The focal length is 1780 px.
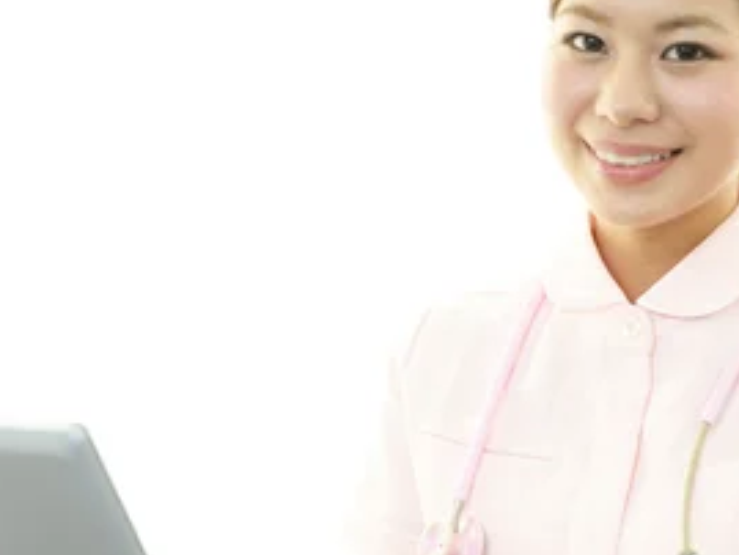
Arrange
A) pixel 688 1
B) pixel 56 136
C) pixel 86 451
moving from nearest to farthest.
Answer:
pixel 86 451 → pixel 688 1 → pixel 56 136

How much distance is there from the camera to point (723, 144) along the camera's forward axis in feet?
4.59

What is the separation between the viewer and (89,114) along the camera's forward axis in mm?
2380

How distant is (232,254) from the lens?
96.4 inches

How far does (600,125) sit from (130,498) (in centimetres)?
118

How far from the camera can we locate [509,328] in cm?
154

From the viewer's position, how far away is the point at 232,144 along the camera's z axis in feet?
8.01

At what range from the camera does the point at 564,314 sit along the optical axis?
1.52 meters

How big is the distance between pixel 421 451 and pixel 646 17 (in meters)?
0.42

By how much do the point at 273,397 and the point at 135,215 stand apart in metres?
0.31

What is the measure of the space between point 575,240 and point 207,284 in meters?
0.99

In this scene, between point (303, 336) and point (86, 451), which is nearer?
point (86, 451)

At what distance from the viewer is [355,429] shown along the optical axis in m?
2.49

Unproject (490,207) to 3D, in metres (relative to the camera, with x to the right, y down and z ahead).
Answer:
(0.17, -0.10, 2.53)

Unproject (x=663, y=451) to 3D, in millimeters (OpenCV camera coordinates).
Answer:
(234, 139, 1404)

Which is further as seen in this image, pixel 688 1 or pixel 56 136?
pixel 56 136

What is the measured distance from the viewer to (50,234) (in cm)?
236

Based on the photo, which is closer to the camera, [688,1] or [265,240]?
[688,1]

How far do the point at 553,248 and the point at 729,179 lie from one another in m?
0.18

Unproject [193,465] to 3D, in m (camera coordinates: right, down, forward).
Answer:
(-0.24, 0.26, 2.43)

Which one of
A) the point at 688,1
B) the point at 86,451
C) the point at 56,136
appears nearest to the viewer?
the point at 86,451

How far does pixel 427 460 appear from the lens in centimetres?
153

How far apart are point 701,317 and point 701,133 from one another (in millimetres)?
156
